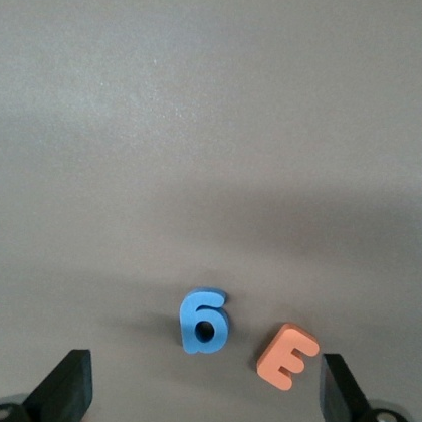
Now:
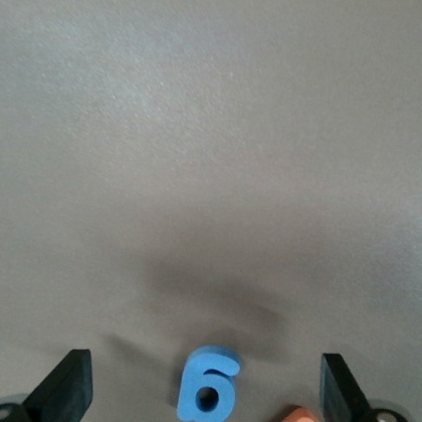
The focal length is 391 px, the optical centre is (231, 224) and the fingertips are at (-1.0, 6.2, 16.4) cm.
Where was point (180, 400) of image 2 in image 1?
[183, 337]
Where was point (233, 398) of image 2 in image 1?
[225, 325]
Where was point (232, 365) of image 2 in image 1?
[218, 298]
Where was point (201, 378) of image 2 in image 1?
[195, 315]
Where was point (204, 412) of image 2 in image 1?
[205, 342]
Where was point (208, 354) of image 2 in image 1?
[196, 293]
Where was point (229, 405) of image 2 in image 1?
[224, 332]
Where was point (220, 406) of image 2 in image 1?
[216, 334]
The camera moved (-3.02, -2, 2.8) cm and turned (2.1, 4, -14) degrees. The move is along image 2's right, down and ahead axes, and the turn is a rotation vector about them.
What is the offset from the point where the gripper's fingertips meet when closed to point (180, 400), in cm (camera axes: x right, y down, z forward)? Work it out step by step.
Same point in image 1: (183, 337)
Lens distortion: small
Without the rotation = (183, 337) rotated by (-2.1, -4, 14) degrees = (126, 335)
Parallax in y = 335 - 400 = -65 px
Pixels from centre = 335 - 224 = 111 px
Depth = (focal length · move down - pixels from centre · move ahead) / parallax = (391 · (-2) - 111 · 2.8) / (-65) = (-782 - 310.8) / (-65) = -1092.8 / (-65) = 16.8 cm
Right of the camera = (x - centre x) · depth / focal length = (180 - 231) · 16.8 / 391 = -2.2 cm
Down from the camera = (y - centre y) · depth / focal length = (400 - 224) · 16.8 / 391 = 7.6 cm
Offset = (right, down, depth) - fingertips = (-2.2, 7.6, 16.8) - (-1.0, 6.2, 16.4) = (-1.2, 1.4, 0.4) cm
Between the fingers? maybe
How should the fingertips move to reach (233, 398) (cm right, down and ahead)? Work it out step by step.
Same point in image 1: (225, 325)
Lens distortion: small
Without the rotation = (225, 325) rotated by (-2.1, -4, 14) degrees = (171, 333)
Parallax in y = 333 - 398 = -65 px
Pixels from centre = 333 - 224 = 109 px
Depth = (focal length · move down - pixels from centre · move ahead) / parallax = (391 · (-2) - 109 · 2.8) / (-65) = (-782 - 305.2) / (-65) = -1087.2 / (-65) = 16.7 cm
Right of the camera = (x - centre x) · depth / focal length = (233 - 231) · 16.7 / 391 = 0.1 cm
Down from the camera = (y - centre y) · depth / focal length = (398 - 224) · 16.7 / 391 = 7.4 cm
Offset = (right, down, depth) - fingertips = (0.1, 7.4, 16.7) - (-1.0, 6.2, 16.4) = (1.1, 1.2, 0.3) cm
Between the fingers? maybe
